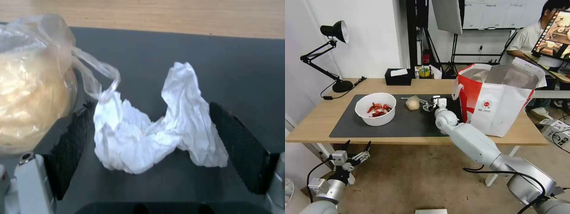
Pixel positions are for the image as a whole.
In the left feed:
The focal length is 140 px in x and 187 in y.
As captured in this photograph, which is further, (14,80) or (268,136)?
(14,80)

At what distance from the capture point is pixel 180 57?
0.190m

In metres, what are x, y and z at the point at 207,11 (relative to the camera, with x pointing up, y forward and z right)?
(0.130, 0.261, 0.117)

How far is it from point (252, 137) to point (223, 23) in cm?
20.4

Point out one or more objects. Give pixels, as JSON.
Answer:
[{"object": "crumpled white tissue", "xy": [148, 139]}]

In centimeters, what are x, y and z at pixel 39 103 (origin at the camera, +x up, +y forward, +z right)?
(0.2, 12.2, -9.0)

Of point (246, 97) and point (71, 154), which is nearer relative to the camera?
point (71, 154)

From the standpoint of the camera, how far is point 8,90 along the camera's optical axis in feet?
0.352

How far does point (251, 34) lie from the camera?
215 mm

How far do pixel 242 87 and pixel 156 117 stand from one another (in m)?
0.103

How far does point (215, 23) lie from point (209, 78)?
0.369 feet

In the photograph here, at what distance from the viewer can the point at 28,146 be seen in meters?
0.114

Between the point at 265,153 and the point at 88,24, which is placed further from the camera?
the point at 88,24

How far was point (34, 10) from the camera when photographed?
0.939 ft

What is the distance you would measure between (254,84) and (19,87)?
0.743 feet

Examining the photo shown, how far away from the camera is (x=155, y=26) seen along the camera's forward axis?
0.774 ft

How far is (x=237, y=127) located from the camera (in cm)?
9.2

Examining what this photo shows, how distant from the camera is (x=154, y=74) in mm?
174
